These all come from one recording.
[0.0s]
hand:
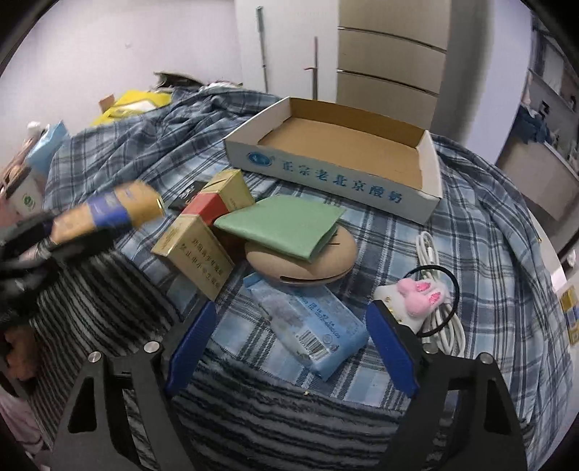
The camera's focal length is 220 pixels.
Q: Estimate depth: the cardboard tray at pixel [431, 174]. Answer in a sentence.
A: It's about 21.7 cm away.
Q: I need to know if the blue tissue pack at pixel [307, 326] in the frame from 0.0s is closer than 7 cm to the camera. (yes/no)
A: no
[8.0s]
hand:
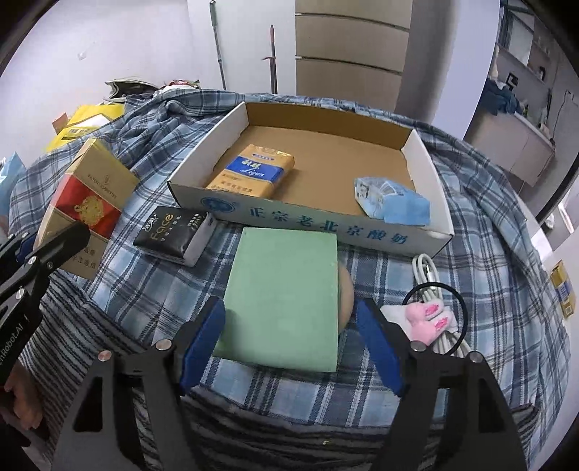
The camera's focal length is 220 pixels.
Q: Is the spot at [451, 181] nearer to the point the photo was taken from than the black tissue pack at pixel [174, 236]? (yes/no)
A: no
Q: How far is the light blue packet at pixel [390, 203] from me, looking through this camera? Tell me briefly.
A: Roughly 14.4 cm from the viewpoint.
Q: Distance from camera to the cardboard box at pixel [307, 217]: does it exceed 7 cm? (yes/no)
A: yes
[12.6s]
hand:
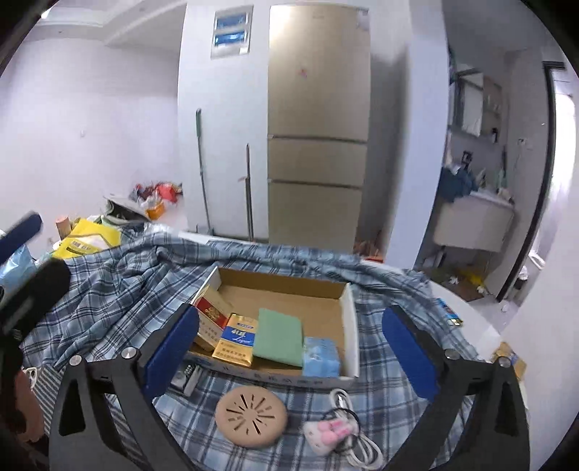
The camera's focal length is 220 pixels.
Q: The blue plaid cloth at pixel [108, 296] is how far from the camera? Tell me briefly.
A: About 33.5 cm.
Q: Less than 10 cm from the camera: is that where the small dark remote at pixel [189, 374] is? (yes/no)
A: no
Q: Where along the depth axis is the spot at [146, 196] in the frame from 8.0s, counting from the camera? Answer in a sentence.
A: The spot at [146, 196] in the frame from 8.0s sits about 22.3 cm away.
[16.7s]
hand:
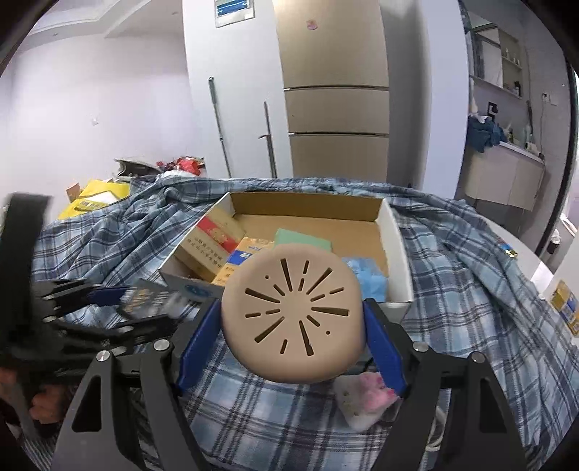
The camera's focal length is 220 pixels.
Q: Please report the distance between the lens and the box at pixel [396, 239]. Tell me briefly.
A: Estimated at 22.0 cm.
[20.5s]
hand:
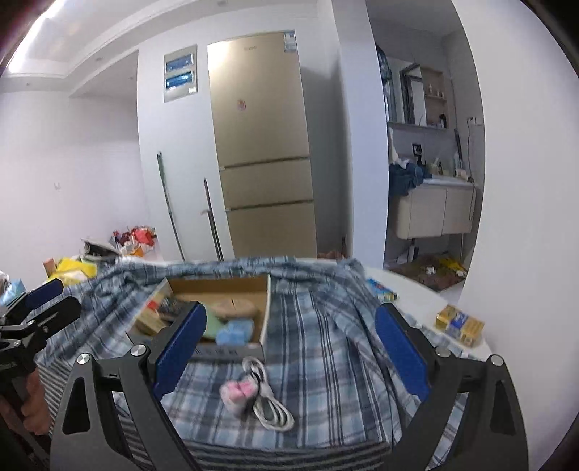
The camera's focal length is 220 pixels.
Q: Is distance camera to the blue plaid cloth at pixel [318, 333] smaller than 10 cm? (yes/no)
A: no
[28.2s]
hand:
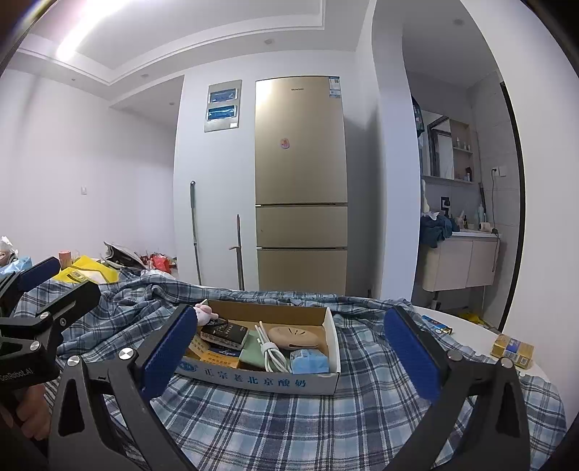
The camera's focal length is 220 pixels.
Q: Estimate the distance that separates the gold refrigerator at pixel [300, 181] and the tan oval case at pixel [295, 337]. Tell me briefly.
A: Around 102.5 cm.
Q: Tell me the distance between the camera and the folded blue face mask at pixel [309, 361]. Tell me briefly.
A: 22.7 cm or so.
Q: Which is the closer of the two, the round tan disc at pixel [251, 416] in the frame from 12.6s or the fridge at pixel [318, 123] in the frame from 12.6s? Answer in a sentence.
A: The round tan disc sits closer.
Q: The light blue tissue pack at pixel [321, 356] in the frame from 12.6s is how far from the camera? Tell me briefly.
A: Around 23.2 cm.
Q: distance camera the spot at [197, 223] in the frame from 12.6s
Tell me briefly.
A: 198.7 cm, roughly.
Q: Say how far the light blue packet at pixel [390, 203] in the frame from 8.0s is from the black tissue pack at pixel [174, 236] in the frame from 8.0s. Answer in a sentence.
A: They're about 16.4 cm apart.
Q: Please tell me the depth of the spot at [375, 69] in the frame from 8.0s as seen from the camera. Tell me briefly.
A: Roughly 75.3 cm from the viewpoint.
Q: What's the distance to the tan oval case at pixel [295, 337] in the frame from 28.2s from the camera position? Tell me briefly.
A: Maybe 30.5 cm.
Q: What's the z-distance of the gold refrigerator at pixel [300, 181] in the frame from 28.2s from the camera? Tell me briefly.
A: Depth: 121.2 cm.
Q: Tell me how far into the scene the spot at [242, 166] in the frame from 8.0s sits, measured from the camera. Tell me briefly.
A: 20.7 cm or so.
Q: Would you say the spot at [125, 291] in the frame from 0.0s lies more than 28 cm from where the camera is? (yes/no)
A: no
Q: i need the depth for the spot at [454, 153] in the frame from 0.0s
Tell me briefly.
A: 26.8 cm, roughly.
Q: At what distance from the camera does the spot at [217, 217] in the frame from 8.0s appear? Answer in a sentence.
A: The depth is 18.9 cm.
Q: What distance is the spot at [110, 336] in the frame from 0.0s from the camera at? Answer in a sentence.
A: The depth is 10.5 cm.
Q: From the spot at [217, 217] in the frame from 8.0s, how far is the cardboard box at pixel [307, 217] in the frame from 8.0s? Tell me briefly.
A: Just about 8.2 cm.
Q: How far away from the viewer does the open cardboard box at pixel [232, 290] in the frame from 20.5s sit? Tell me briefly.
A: 45.1 cm.
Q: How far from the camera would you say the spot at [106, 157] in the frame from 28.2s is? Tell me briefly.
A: About 197.3 cm.
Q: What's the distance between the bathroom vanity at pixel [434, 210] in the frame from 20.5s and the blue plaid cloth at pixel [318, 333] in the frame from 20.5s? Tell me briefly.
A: Roughly 142.8 cm.
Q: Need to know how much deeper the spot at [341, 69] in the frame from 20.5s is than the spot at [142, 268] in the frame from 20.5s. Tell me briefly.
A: 55.6 cm more distance.
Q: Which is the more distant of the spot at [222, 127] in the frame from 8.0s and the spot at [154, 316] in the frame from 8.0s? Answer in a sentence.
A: The spot at [222, 127] in the frame from 8.0s is more distant.
